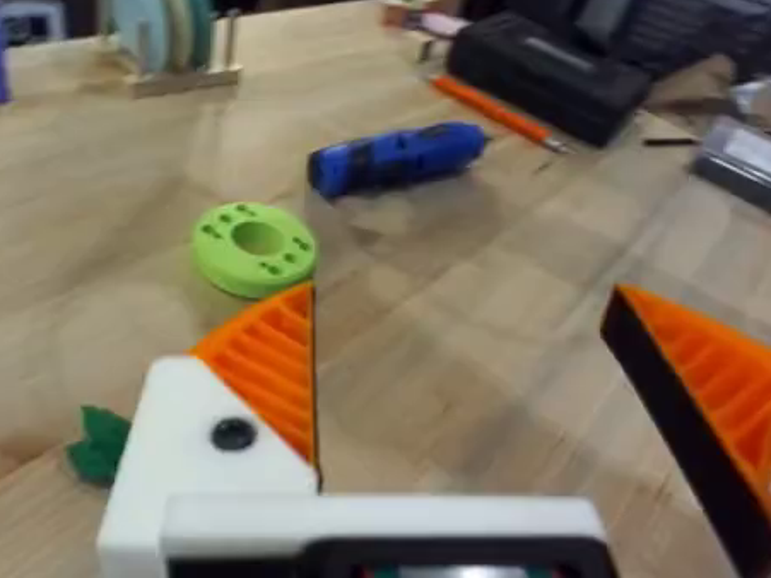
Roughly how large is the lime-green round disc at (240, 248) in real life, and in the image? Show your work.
Physical size: about 8.5 cm
Opposite edges: (193, 242), (314, 259)
Size in the image = sqrt((314 - 193)^2 + (259 - 242)^2) = 122 px
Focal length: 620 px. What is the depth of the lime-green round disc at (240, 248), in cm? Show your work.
Distance from the camera = focal length * physical size / size in the image = 620 * 8.5 / 122 = 43.2 cm
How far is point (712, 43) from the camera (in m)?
1.645
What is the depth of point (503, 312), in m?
0.480
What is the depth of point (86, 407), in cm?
30.3
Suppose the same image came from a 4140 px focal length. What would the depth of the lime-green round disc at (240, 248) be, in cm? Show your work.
Distance from the camera = focal length * physical size / size in the image = 4140 * 8.5 / 122 = 288.4 cm
